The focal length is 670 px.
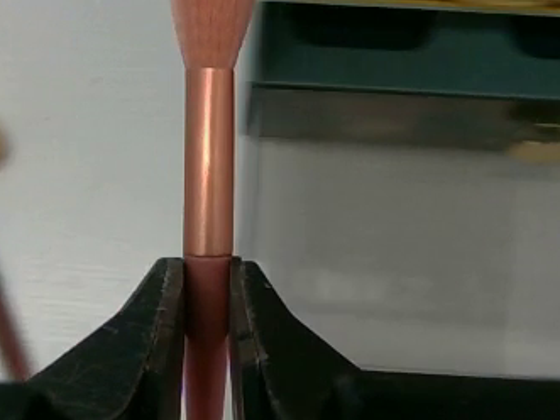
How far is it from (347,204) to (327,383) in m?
0.320

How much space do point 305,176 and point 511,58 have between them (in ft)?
0.426

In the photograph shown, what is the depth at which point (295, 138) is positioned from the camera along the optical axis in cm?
39.8

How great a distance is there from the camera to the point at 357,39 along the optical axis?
0.328 meters

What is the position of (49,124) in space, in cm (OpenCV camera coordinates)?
(-14.0, -5.2, 39.3)

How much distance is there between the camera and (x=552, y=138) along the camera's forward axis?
14.36 inches

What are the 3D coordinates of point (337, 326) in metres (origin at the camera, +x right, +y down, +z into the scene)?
(0.031, 0.065, 0.382)

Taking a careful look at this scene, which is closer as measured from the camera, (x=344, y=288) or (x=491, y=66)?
(x=491, y=66)

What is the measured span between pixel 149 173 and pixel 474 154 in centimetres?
19.5

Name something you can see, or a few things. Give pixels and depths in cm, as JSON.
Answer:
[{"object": "pink brush", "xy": [212, 141], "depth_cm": 14.6}]

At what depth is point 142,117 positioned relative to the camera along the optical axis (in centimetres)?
40.0

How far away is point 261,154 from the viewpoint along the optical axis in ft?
1.314

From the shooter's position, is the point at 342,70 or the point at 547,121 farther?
the point at 547,121

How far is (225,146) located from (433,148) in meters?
0.283

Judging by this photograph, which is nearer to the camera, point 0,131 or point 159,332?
point 159,332

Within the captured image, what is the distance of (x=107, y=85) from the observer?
15.84 inches

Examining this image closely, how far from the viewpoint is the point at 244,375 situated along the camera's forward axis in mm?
89

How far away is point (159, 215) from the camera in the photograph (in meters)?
0.387
